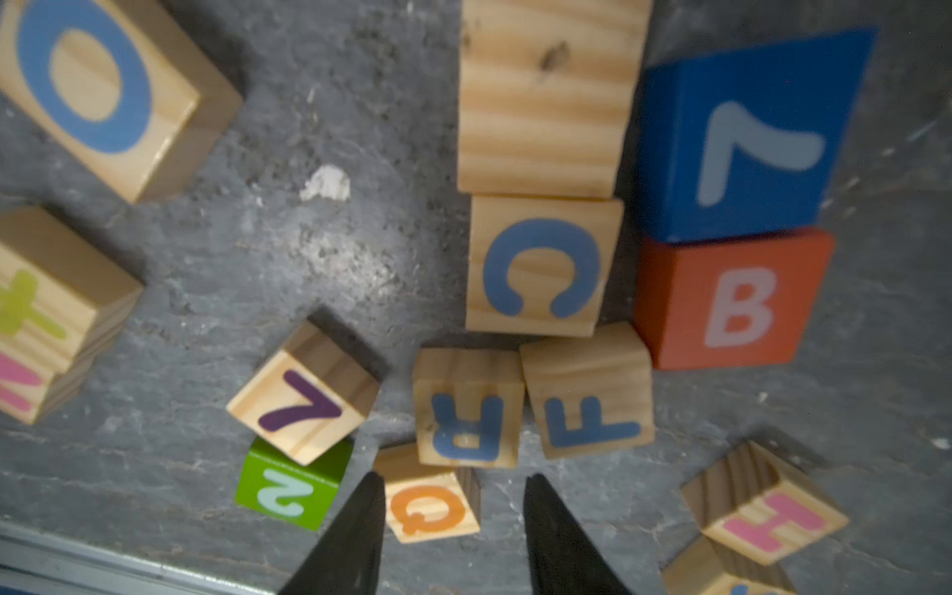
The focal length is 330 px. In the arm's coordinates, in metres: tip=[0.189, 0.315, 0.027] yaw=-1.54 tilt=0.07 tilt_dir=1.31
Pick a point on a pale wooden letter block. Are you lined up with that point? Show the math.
Pale wooden letter block: pixel (467, 383)
Going straight down, the gripper lands at: (461, 471)
Error right in the image ≈ 0.001 m
Error up in the image ≈ 0.031 m
Image right, in the arm's axes = (cos(yaw), sin(yaw)) = (cos(-1.54), sin(-1.54)) = (0.031, -1.000)
Image up, in the arm's axes = (-sin(yaw), cos(yaw)) = (1.000, 0.031)
Move = error right × image right + error up × image up = 0.001 × (0.031, -1.000) + 0.031 × (1.000, 0.031) = (0.031, 0.000) m
Target = tip + move = (0.189, 0.315) + (0.031, 0.000) = (0.220, 0.315) m
Length of the move = √(0.031² + 0.000²) = 0.031 m
Lined up (within 0.02 m)? 0.031 ≥ 0.02, so no
